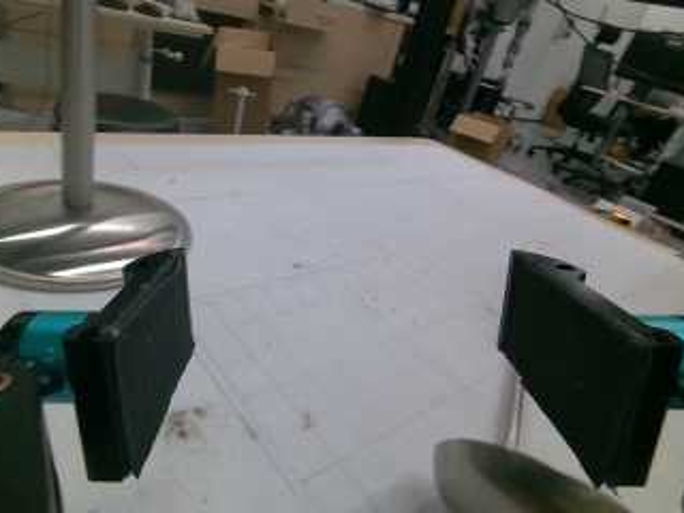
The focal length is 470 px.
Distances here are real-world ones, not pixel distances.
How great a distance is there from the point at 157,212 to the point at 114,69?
1826mm

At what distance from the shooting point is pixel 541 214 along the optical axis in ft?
1.961

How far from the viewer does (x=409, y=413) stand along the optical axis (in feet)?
0.780

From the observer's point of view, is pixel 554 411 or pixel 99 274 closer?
pixel 554 411

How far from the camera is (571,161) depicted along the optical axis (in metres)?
4.145

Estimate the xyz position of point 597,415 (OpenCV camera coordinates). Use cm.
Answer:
(4.1, 2.6, 7.8)

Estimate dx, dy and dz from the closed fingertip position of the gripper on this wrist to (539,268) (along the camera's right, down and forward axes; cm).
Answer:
(3.9, -0.5, -1.8)

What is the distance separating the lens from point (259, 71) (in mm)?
2183

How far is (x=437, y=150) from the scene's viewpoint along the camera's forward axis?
30.17 inches

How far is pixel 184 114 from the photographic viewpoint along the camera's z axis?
8.941ft

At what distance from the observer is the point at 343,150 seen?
0.619 meters

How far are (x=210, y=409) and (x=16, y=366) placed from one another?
153 millimetres

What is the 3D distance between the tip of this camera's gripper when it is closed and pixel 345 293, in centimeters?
20.4

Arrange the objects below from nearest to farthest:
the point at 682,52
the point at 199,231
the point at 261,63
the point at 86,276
1. the point at 86,276
2. the point at 199,231
3. the point at 261,63
4. the point at 682,52

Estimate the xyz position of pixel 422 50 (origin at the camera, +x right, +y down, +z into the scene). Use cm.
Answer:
(25.4, -66.4, 151.5)

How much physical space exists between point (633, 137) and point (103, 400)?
4.597m

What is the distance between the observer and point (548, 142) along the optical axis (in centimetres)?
439.9

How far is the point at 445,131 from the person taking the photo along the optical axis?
3748 mm

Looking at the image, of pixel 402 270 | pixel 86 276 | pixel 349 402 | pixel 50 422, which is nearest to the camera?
pixel 50 422

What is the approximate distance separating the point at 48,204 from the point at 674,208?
12.335 feet

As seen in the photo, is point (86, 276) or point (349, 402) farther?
point (86, 276)

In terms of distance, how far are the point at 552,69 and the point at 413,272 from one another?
15.818ft

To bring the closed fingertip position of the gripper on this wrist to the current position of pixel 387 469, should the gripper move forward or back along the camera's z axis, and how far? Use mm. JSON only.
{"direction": "forward", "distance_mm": 90}

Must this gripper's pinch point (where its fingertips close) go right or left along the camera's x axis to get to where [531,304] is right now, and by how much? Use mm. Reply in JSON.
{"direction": "right", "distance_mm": 38}

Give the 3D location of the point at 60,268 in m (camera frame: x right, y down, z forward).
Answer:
(-0.160, 0.007, 0.251)

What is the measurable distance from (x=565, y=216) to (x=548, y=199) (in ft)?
0.186

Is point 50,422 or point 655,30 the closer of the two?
point 50,422
